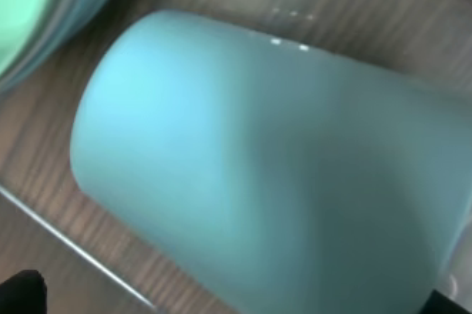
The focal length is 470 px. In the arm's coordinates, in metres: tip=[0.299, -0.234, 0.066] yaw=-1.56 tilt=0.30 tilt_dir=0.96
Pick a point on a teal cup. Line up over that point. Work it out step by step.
Teal cup: pixel (280, 186)
Spot straight below the gripper: (222, 282)
Gap right in the image ~ 0.011 m
Gap up in the image ~ 0.023 m
Image right, in the arm's axes = (cos(yaw), sin(yaw)) = (cos(-1.56), sin(-1.56)) = (0.011, -1.000)
Image up, in the arm's axes = (-sin(yaw), cos(yaw)) = (1.000, 0.011)
Move = gap right * image right + gap up * image up = 0.011 * (0.011, -1.000) + 0.023 * (1.000, 0.011) = (0.023, -0.011) m
Target = tip + move = (0.299, -0.234) + (0.023, -0.011) = (0.322, -0.245) m
Distance to move = sqrt(0.023**2 + (-0.011)**2) = 0.025 m
Lined up to begin with (within 0.02 m)? 0.025 >= 0.02, so no
